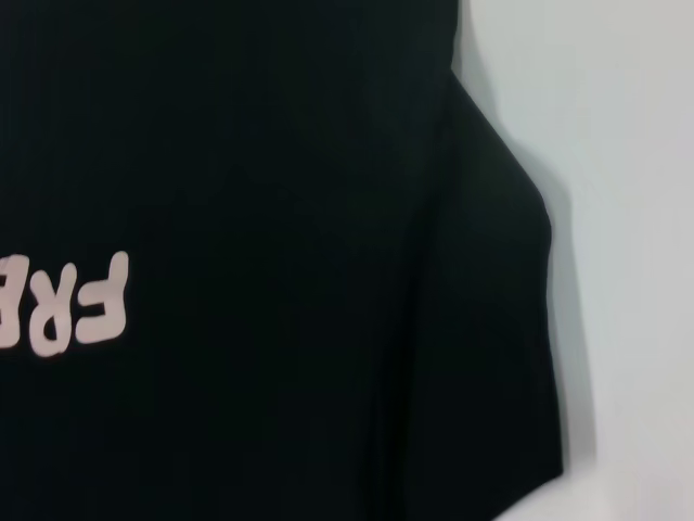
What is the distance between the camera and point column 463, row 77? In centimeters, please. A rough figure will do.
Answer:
31 cm.
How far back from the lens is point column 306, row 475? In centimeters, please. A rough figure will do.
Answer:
27 cm.
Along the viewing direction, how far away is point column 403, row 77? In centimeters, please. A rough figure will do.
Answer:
32 cm.
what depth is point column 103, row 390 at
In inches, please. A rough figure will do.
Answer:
13 in.
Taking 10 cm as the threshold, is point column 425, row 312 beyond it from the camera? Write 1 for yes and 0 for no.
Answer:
1
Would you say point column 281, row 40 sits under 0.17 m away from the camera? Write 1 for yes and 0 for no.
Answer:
0
